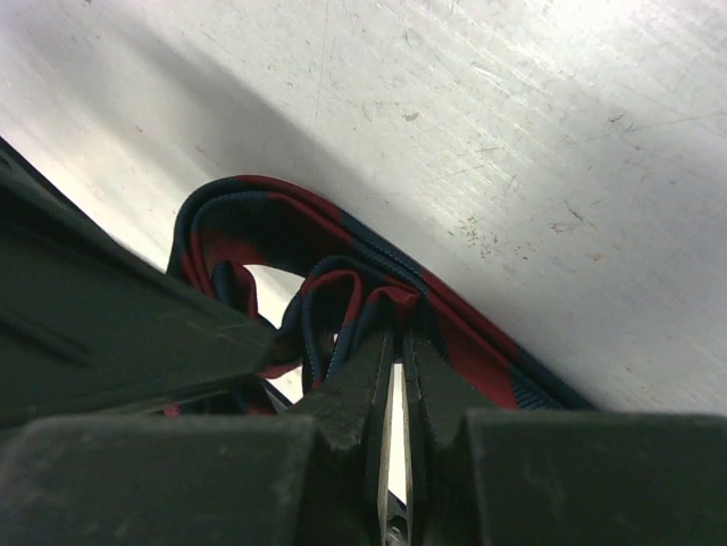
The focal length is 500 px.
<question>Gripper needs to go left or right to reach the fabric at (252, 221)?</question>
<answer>Left.</answer>
